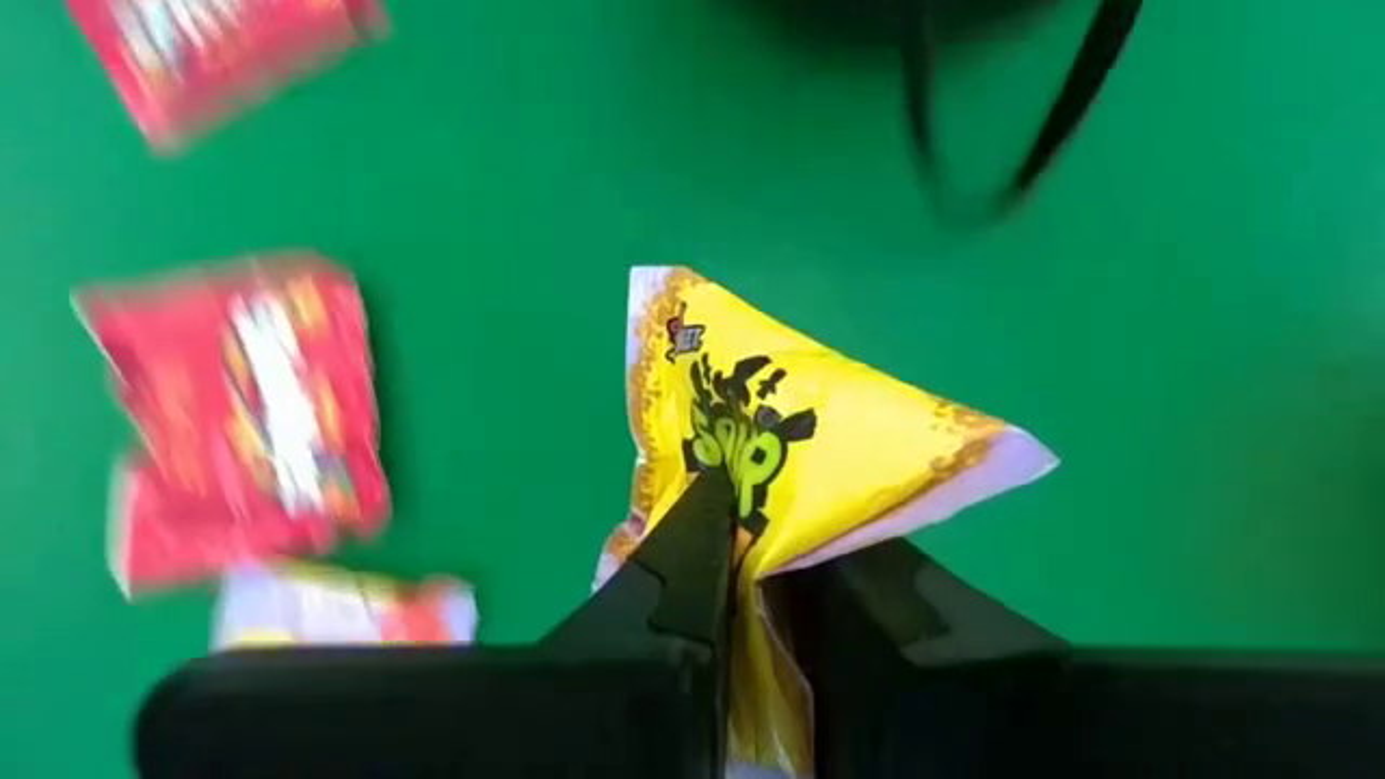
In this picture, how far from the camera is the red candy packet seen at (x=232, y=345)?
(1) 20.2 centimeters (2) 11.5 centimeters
1
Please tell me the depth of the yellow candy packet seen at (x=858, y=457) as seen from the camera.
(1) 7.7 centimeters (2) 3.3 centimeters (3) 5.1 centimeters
1
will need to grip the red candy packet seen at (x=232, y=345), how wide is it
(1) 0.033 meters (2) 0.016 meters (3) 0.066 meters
3
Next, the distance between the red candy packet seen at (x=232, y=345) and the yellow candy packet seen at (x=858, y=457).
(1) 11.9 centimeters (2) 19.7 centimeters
2
